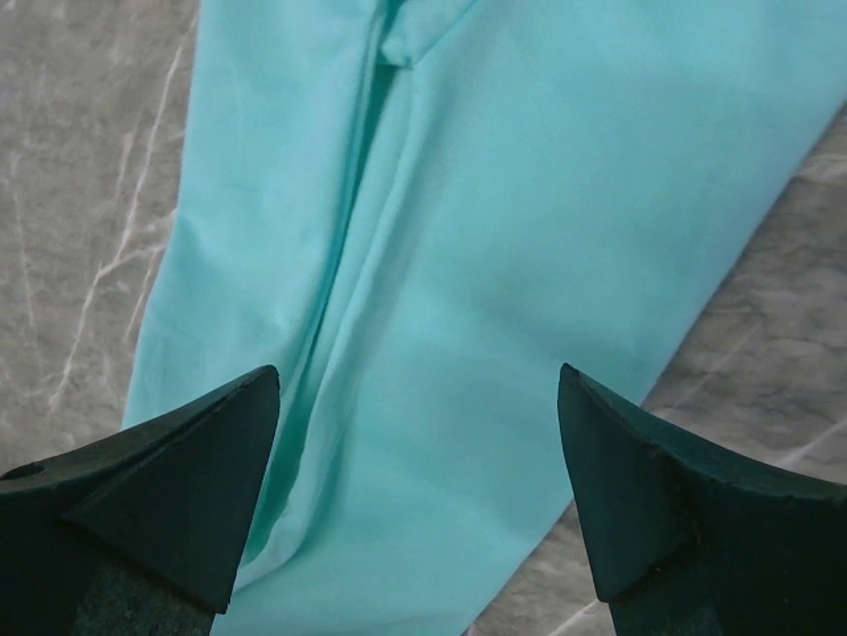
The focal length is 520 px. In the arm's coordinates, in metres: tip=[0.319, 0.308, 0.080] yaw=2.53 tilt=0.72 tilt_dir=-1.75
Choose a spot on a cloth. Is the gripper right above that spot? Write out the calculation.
Cloth: at (445, 199)
Spot straight below the gripper: (479, 326)
Error right in the picture ≈ -0.014 m
Error up in the picture ≈ 0.049 m
Picture right, in the arm's axes = (cos(yaw), sin(yaw)) = (cos(2.53), sin(2.53)) = (-0.819, 0.574)
Picture up, in the arm's axes = (-sin(yaw), cos(yaw)) = (-0.574, -0.819)
Move = error right × picture right + error up × picture up = -0.014 × (-0.819, 0.574) + 0.049 × (-0.574, -0.819) = (-0.017, -0.048) m
Goal = tip + move = (0.319, 0.308) + (-0.017, -0.048) = (0.302, 0.260) m
Distance to move = √((-0.017)² + (-0.048)²) = 0.051 m
Lined up (within 0.02 m)? 0.051 ≥ 0.02, so no
